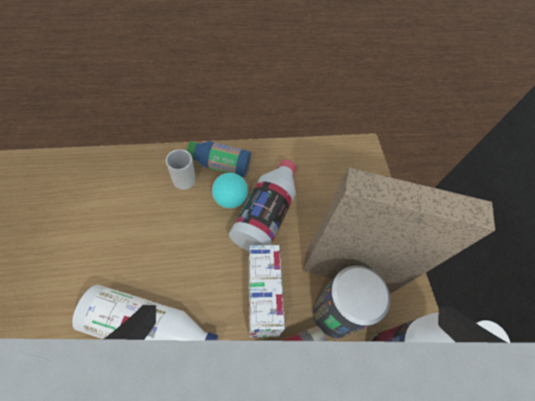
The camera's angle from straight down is 30°.
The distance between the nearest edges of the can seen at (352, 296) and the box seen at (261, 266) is 0.050 meters.
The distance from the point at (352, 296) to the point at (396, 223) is 0.100 meters.
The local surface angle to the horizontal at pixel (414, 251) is 90°.
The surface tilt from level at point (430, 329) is 64°.
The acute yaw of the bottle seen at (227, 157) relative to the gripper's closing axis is 14°.
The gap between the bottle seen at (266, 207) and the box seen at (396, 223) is 0.052 meters.
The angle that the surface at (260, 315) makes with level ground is 0°.
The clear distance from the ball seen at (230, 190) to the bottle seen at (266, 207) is 0.006 meters.
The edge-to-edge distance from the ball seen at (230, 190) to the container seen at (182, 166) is 0.040 meters.
